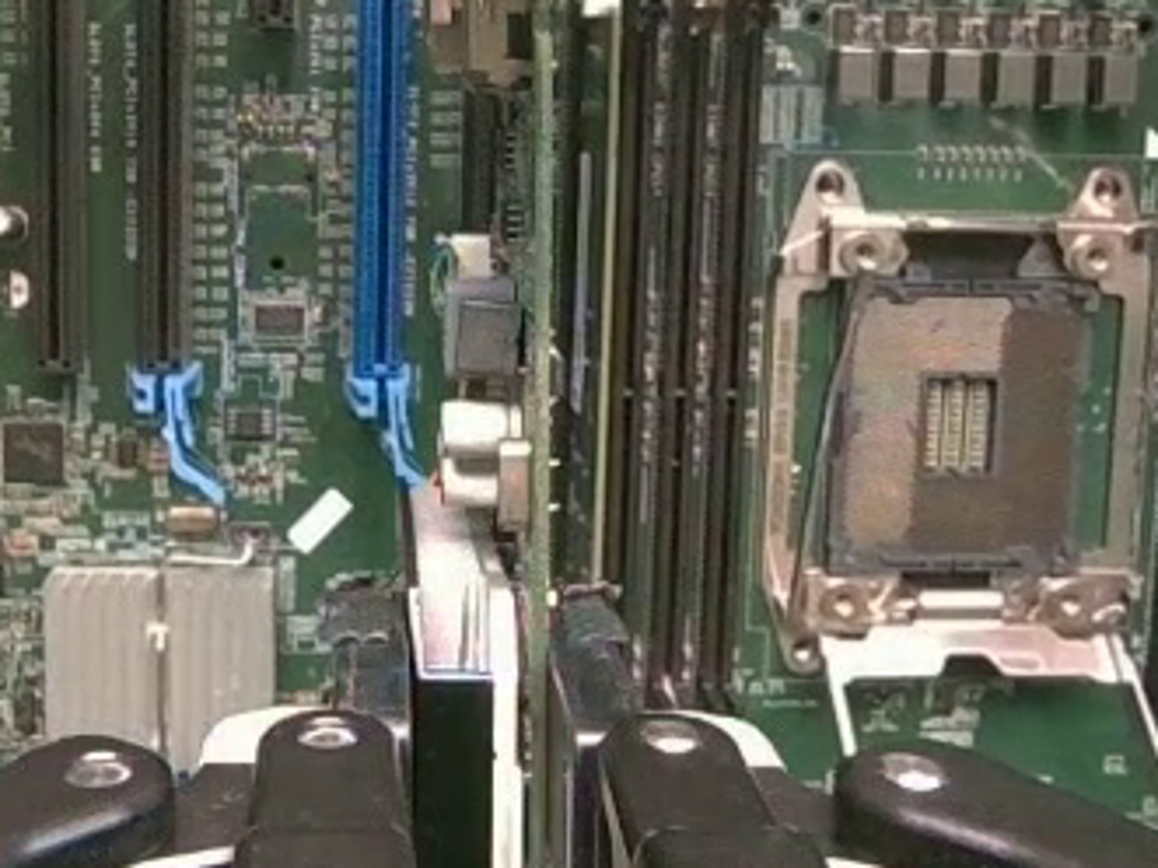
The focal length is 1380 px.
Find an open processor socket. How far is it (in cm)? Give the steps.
Position in the image: (960, 425)
Edge pixels: (950, 654), (962, 213)
Size in the image = √((962 − 950)² + (654 − 213)²) = 441 px
Physical size ≈ 8.6 cm
Depth = focal length × physical size ÷ size in the image = 1380 × 8.6 ÷ 441 = 26.9 cm
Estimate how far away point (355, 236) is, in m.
0.262
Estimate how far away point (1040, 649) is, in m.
0.269
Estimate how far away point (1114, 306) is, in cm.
27.4
